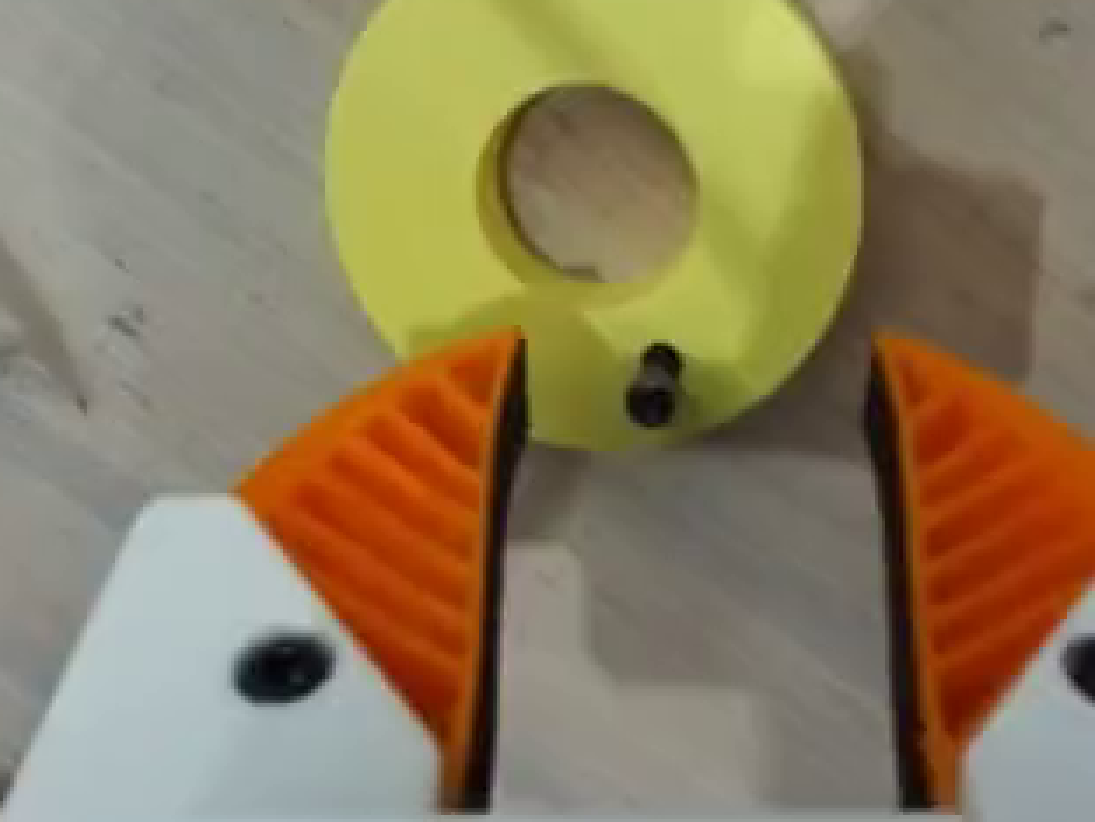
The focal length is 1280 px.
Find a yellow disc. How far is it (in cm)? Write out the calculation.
Pixel: (571, 1)
Opposite edges: (368, 31), (829, 315)
Apparent size = √((829 − 368)² + (315 − 31)²) = 541 px
True size ≈ 9.0 cm
Depth = focal length × true size / apparent size = 1280 × 9.0 / 541 = 21.3 cm
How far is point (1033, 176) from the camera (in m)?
0.219
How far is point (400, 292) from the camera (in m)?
0.223
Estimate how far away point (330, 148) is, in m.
0.218
